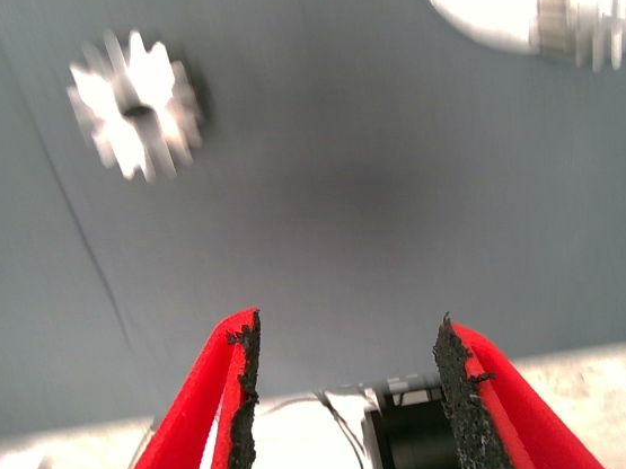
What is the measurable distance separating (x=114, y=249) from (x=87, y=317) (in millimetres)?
52

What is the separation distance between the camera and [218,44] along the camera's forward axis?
194 mm

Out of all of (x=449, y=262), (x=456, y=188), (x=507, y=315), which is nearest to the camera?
(x=456, y=188)

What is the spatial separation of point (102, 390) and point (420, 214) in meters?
0.233

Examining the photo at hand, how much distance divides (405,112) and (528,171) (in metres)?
0.080

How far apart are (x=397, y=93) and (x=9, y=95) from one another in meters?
0.179

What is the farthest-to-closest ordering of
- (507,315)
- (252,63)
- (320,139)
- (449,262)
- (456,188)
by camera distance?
(507,315) > (449,262) > (456,188) > (320,139) > (252,63)

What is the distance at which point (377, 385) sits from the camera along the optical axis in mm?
311

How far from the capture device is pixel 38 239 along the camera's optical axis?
0.231 metres

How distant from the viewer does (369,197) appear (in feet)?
0.782

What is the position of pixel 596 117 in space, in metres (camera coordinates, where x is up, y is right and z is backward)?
(0.061, 0.148, -0.228)

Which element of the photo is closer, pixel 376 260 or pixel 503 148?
pixel 503 148

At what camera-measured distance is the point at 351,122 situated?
217 millimetres

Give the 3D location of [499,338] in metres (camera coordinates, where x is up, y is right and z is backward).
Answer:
(-0.070, 0.126, -0.299)

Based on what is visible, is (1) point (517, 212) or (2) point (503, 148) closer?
(2) point (503, 148)

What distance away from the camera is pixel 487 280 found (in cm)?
27.4

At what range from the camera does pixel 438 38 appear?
0.202 meters

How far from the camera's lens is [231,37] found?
7.60 inches

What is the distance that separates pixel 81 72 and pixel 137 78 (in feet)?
0.091

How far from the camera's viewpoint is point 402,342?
11.51 inches

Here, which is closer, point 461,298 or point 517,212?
point 517,212

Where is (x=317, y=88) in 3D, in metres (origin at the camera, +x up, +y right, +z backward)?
(0.069, 0.002, -0.208)

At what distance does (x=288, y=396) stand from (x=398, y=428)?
353 mm
